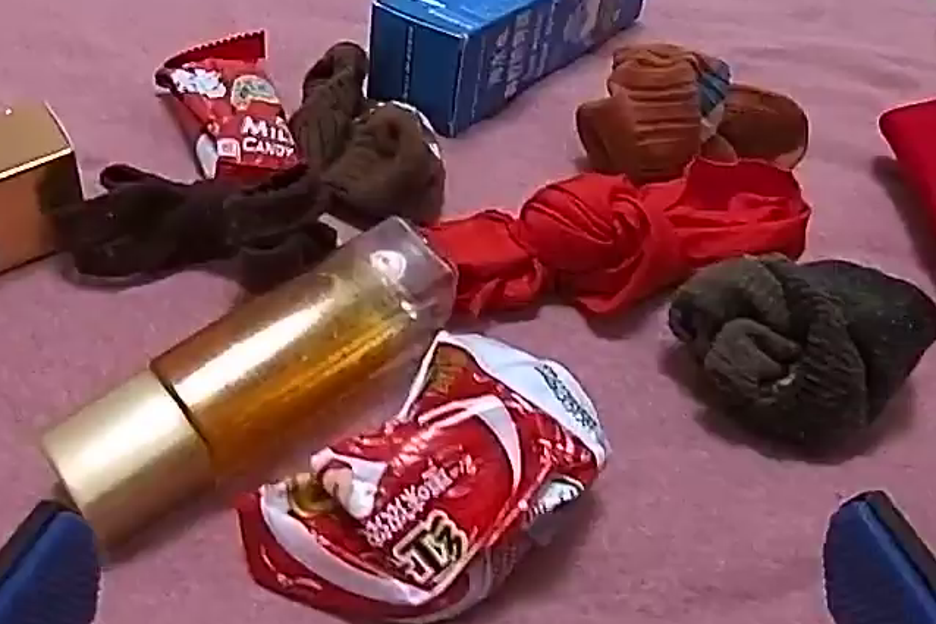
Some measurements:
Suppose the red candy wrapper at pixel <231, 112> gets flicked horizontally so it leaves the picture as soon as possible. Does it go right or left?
left

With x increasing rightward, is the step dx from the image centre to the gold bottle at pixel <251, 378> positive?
no

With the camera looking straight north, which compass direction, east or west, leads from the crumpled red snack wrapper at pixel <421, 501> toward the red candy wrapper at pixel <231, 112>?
west

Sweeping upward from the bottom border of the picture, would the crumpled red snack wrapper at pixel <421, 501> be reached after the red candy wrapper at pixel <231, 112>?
no

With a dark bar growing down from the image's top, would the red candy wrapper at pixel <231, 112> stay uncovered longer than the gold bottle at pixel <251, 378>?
no

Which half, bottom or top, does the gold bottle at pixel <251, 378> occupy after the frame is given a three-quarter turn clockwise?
bottom

